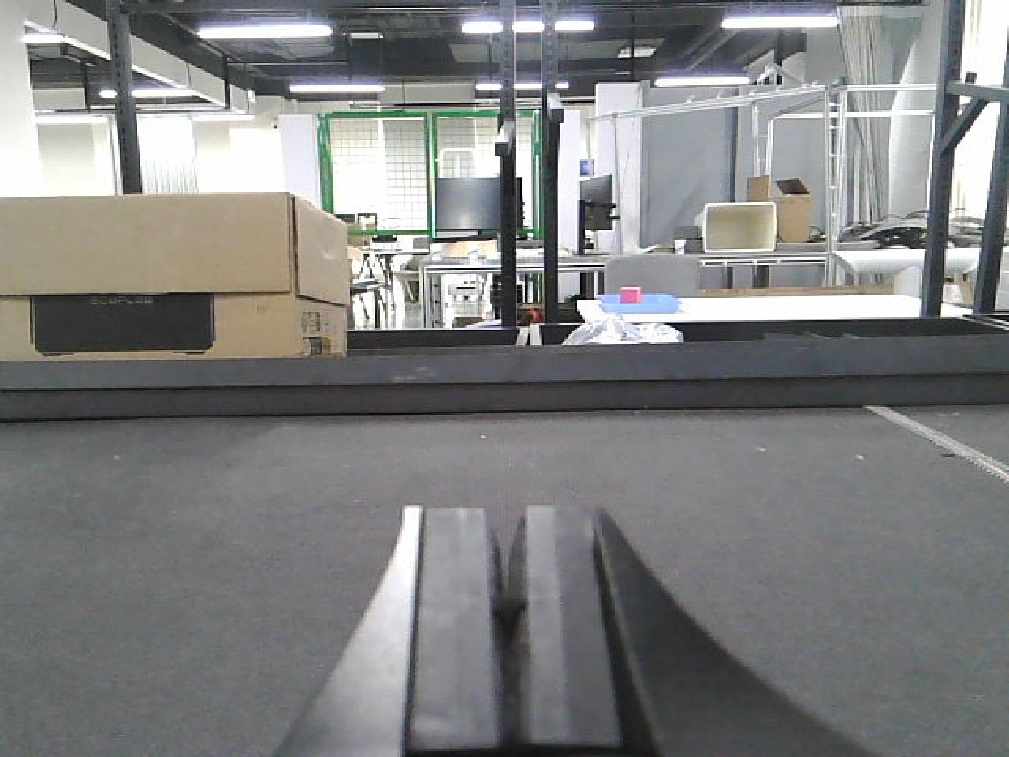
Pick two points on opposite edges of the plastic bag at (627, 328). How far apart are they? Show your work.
Actual size ~ 22.0 cm
Edge pixels: (574, 330), (673, 328)
Apparent size = sqrt((673 - 574)**2 + (330 - 328)**2) = 99 px
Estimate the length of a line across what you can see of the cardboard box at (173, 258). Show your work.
Actual size ~ 20.7 cm
Edge pixels: (173, 196), (175, 357)
Apparent size = sqrt((175 - 173)**2 + (357 - 196)**2) = 161 px
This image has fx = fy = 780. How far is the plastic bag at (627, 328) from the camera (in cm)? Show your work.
Depth = focal length * actual size / apparent size = 780 * 22.0 / 99 = 173.3 cm
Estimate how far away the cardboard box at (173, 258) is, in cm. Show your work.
Depth = focal length * actual size / apparent size = 780 * 20.7 / 161 = 100.3 cm
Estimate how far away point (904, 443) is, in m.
0.812
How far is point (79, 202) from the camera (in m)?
1.006
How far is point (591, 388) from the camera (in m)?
0.980
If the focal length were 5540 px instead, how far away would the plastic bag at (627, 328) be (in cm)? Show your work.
Depth = focal length * actual size / apparent size = 5540 * 22.0 / 99 = 1231.1 cm
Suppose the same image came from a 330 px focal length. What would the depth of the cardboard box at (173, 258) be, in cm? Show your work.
Depth = focal length * actual size / apparent size = 330 * 20.7 / 161 = 42.4 cm
